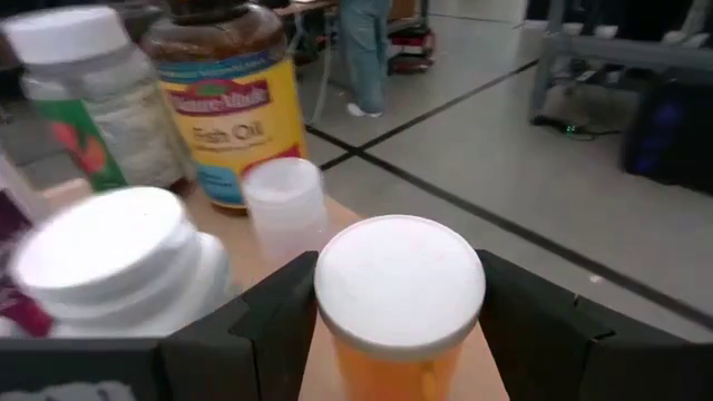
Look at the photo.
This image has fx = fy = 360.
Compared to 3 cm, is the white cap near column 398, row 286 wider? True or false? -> True
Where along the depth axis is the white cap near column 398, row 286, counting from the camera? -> 8.8 cm
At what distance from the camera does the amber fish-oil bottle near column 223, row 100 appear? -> 17.6 cm
